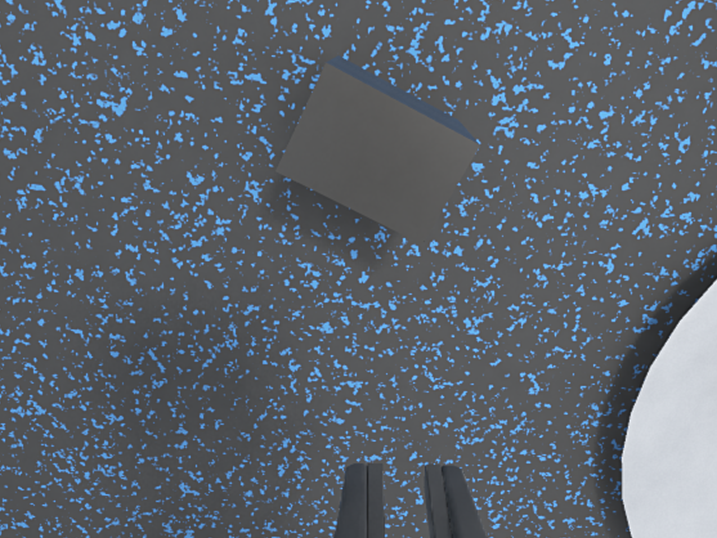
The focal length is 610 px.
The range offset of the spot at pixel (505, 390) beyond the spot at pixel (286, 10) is 1.9 in.
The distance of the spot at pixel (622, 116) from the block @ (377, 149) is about 3.8 in.
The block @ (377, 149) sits 6.3 in from the camera.
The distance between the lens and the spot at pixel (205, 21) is 7.7 in.
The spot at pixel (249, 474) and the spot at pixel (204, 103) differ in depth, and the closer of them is the spot at pixel (204, 103).
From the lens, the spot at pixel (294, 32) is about 7.7 in away.
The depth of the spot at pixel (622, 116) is 8.0 in.
